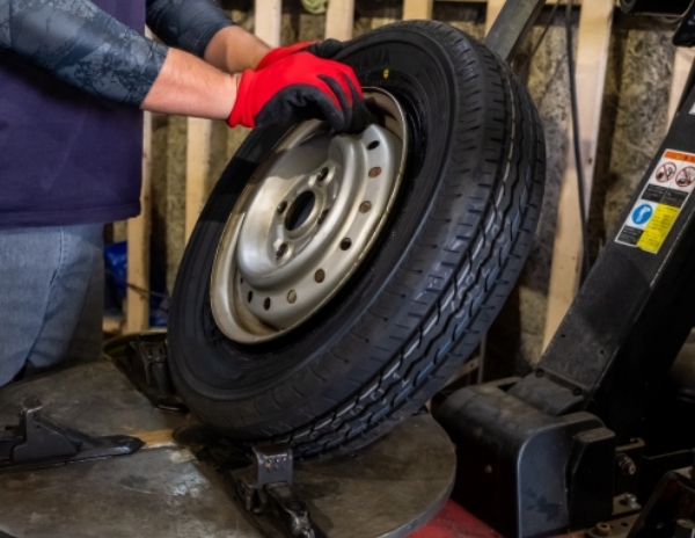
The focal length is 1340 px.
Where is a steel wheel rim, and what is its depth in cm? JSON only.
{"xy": [307, 223], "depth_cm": 168.5}
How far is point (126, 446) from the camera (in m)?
1.530
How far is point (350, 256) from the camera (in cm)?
156.1
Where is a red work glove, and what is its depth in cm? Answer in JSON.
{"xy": [300, 94], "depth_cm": 158.5}
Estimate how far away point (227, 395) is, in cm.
154.9
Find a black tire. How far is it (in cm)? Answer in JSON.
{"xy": [399, 275], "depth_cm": 144.1}
